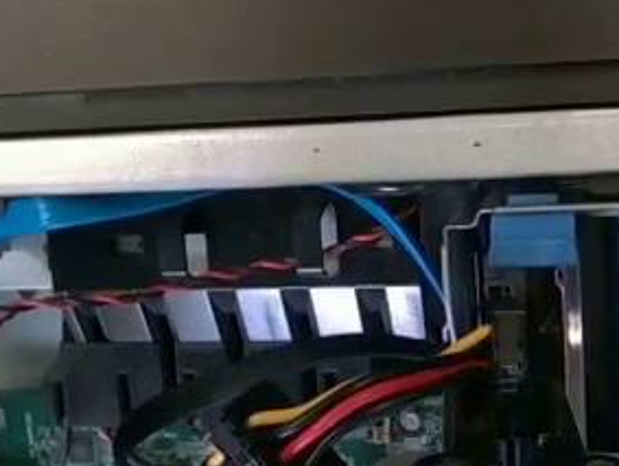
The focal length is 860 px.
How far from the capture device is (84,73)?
161 mm

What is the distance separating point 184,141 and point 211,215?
0.072m

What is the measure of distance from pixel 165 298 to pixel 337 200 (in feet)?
0.201

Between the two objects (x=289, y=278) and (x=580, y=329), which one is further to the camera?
(x=289, y=278)

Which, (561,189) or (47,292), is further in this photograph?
(47,292)

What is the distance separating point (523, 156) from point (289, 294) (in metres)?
0.106

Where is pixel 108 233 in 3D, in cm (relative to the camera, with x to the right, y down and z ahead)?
(-5.4, 0.0, 24.6)

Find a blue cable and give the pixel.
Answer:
(405,241)

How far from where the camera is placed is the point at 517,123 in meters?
0.142

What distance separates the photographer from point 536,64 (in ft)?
0.456

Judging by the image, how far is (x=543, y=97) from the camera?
14.0 centimetres

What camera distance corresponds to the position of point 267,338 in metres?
0.246

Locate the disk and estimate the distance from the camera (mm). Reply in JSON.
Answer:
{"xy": [534, 364], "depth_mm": 170}

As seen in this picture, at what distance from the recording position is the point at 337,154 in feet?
0.498

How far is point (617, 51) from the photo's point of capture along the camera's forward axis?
133mm

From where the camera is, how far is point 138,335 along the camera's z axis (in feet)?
0.842

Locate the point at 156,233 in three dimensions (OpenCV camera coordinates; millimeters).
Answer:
(-41, 0, 242)

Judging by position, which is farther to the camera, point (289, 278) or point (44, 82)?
point (289, 278)
